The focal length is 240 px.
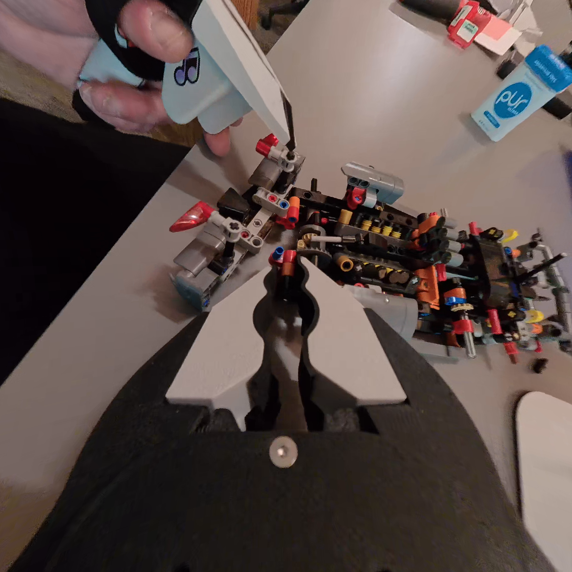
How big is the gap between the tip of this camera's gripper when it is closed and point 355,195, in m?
0.07

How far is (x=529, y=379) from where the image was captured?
0.20 metres

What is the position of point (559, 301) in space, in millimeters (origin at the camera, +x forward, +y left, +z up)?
(186, -213, -12)

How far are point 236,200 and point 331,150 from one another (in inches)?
5.00

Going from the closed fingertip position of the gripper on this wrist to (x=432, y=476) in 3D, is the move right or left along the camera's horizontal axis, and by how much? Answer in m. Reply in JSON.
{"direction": "right", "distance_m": 0.028}

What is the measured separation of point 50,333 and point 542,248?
348mm

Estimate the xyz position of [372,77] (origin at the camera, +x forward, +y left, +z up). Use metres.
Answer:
(0.281, -0.102, 0.244)

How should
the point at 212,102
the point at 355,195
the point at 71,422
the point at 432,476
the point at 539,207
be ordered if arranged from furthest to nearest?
the point at 539,207
the point at 355,195
the point at 212,102
the point at 71,422
the point at 432,476

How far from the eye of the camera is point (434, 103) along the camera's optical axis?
30.0cm

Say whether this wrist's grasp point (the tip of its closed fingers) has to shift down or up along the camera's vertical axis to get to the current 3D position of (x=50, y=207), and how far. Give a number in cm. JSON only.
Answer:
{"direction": "up", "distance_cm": 4.3}

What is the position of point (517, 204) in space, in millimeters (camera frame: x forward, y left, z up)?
(275, -265, 94)

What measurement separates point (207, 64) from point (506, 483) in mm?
313

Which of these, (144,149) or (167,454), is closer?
(167,454)

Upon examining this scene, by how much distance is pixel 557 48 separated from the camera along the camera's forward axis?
53.4 centimetres

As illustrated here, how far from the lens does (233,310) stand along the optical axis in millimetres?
93

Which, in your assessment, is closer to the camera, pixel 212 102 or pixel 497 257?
pixel 212 102

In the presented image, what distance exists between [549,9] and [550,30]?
150 millimetres

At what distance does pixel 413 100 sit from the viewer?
289 millimetres

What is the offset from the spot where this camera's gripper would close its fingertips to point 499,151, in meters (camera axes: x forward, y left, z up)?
(0.150, -0.268, 0.154)

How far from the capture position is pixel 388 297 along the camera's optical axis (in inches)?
5.33

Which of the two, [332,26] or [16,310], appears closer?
[16,310]

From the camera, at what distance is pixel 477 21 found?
0.39 meters

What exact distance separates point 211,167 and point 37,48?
0.12m

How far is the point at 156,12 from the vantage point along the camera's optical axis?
111 millimetres

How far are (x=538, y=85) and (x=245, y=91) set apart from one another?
339 millimetres

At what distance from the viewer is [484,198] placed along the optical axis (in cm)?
26.2

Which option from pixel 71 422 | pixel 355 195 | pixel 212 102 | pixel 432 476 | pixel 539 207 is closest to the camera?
pixel 432 476
